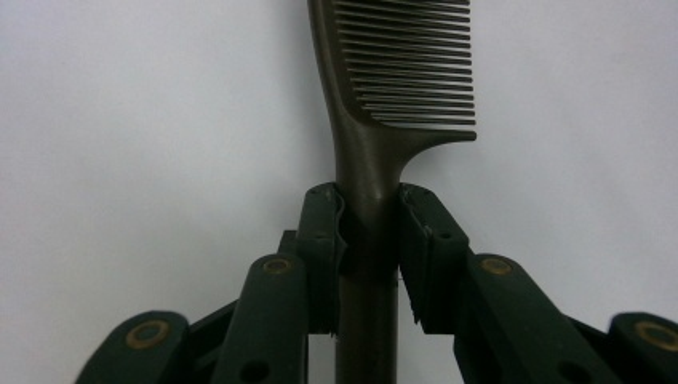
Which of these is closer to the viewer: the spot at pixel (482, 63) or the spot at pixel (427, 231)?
The spot at pixel (427, 231)
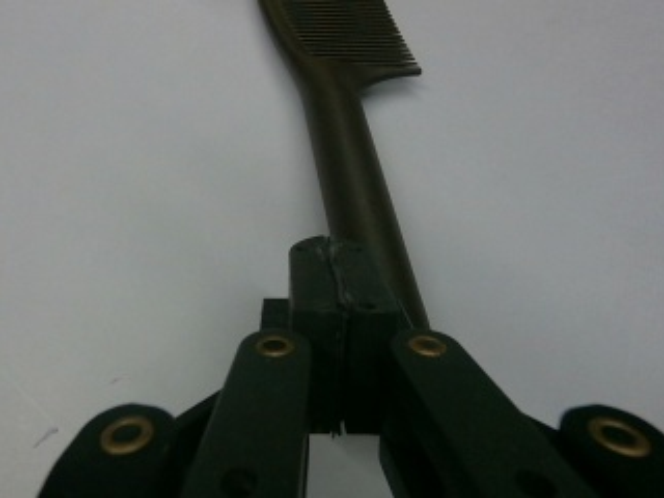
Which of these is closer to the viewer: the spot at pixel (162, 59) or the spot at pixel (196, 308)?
The spot at pixel (196, 308)
